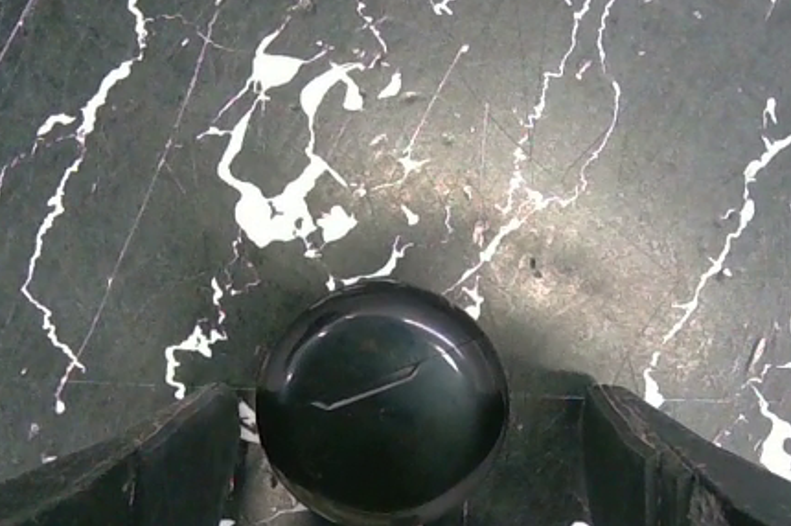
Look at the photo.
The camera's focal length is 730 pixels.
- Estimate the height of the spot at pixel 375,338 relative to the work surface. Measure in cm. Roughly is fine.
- It's 2 cm up.
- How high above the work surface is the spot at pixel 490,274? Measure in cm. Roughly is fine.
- It's 0 cm up.
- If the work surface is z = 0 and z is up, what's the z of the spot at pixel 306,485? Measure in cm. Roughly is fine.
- Its height is 2 cm.
